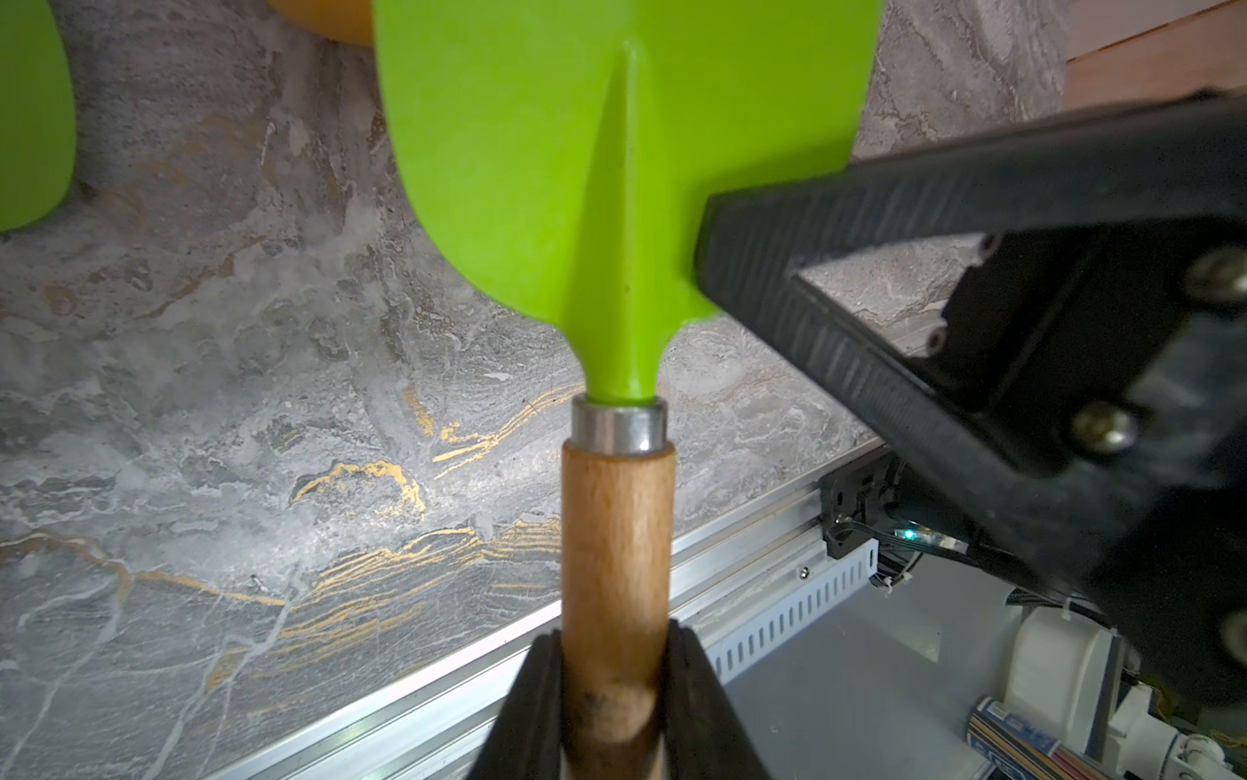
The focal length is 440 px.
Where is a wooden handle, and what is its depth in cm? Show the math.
Pixel: (617, 491)
Opposite edges: (561, 610), (668, 614)
Size in the image = √((668 − 561)² + (614 − 610)²) = 107 px
Physical size ≈ 2.0 cm
Distance from the camera = focal length × physical size / size in the image = 440 × 2.0 / 107 = 8.2 cm
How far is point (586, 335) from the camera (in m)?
0.079
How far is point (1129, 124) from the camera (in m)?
0.056
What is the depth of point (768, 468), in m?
0.312
